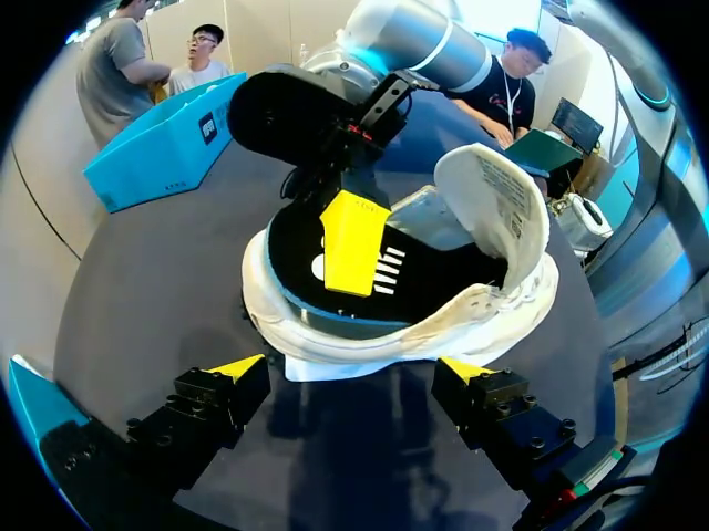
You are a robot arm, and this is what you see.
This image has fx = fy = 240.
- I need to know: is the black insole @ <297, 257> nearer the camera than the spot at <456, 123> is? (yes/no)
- yes
